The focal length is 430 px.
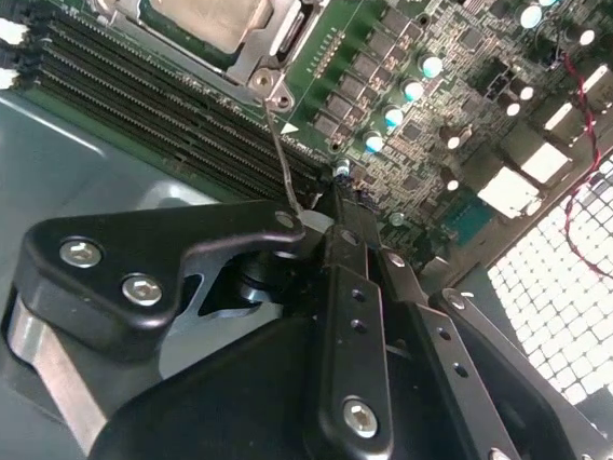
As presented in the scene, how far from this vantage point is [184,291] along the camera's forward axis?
0.093 metres

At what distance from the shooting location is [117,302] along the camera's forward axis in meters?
0.065

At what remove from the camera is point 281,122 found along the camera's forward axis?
201 millimetres

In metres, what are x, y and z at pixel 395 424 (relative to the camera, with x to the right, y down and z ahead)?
(0.015, 0.033, 0.071)

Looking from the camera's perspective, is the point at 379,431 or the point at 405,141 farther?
the point at 405,141

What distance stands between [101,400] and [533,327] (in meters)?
0.153

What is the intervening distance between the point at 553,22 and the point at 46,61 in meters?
0.214

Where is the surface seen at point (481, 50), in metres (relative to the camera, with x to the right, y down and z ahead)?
(0.075, -0.077, 0.180)

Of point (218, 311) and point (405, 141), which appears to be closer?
point (218, 311)

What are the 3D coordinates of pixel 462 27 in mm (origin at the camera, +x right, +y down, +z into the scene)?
(65, -84, 175)

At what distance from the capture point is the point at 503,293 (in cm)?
18.2

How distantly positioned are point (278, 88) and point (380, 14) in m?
0.052

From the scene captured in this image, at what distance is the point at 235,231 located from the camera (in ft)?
0.314

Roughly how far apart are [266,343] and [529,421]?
0.194 ft

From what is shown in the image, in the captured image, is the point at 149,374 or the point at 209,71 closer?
the point at 149,374

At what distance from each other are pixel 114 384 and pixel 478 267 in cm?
17.7

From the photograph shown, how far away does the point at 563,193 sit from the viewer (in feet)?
0.576

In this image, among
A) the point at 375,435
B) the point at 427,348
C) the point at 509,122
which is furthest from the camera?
the point at 509,122

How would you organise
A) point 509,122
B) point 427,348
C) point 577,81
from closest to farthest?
point 427,348 < point 577,81 < point 509,122

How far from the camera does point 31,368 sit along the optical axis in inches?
2.97

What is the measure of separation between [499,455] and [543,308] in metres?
0.114

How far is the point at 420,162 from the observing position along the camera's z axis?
8.22 inches

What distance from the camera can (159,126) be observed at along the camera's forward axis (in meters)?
0.203
